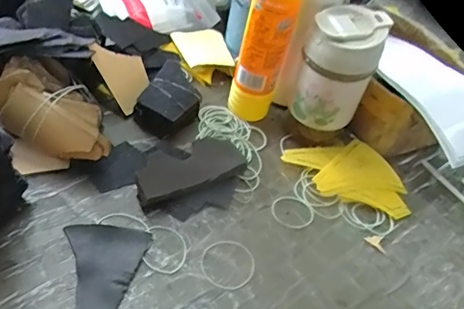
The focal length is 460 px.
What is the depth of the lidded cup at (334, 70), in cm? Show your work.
Edges: (357, 5), (312, 134)
Actual size: about 15.5 cm
Size in pixels = sqrt((357 - 312)^2 + (134 - 5)^2) = 137 px
Distance from the camera = focal length * actual size / size in pixels = 460 * 15.5 / 137 = 52.0 cm
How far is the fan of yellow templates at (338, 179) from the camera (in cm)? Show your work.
Edges: (282, 153), (406, 194)
Actual size: about 15.5 cm
Size in pixels = sqrt((406 - 282)^2 + (194 - 153)^2) = 131 px
Distance from the camera = focal length * actual size / size in pixels = 460 * 15.5 / 131 = 54.4 cm
